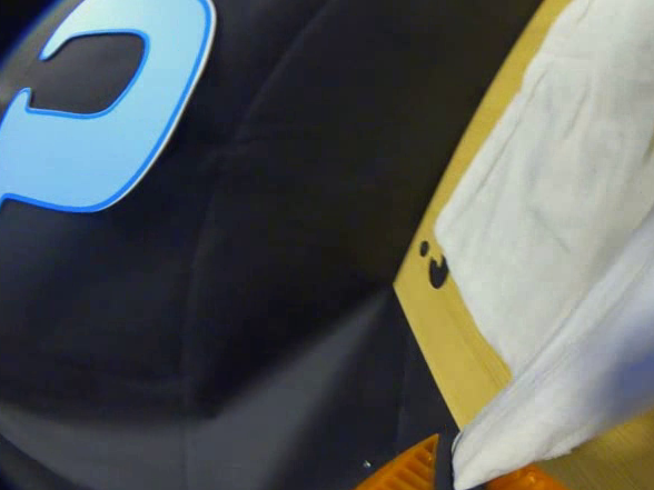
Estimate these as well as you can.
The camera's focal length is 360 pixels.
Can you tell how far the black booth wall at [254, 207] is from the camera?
396 mm
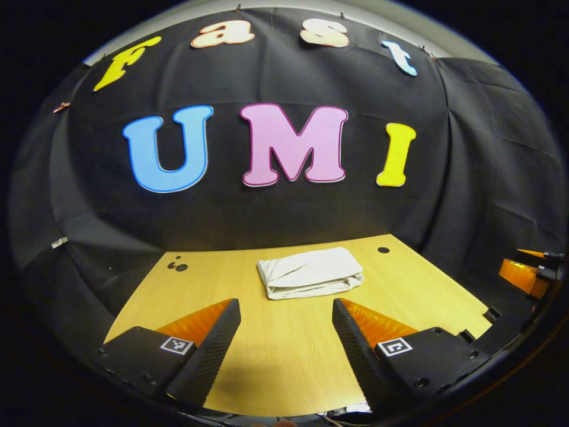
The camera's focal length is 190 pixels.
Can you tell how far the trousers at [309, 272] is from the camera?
587 mm
